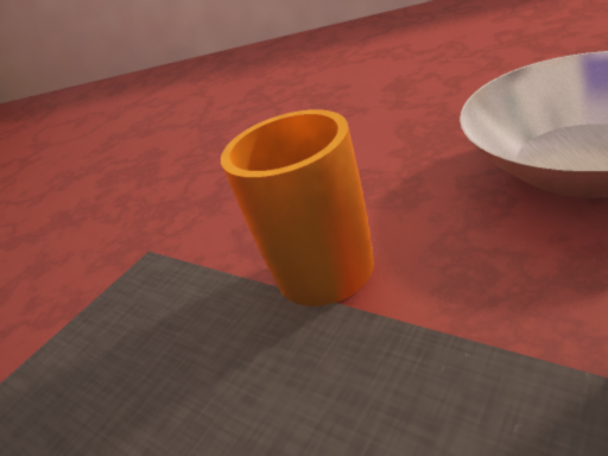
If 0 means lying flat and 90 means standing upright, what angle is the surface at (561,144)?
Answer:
0°
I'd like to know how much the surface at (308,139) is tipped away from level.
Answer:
90°
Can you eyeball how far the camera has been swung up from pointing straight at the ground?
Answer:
55°
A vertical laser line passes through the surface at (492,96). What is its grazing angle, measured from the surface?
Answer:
33°
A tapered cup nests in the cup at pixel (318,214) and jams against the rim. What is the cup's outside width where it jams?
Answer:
0.055 meters
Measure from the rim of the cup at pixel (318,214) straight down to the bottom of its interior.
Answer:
0.077 meters
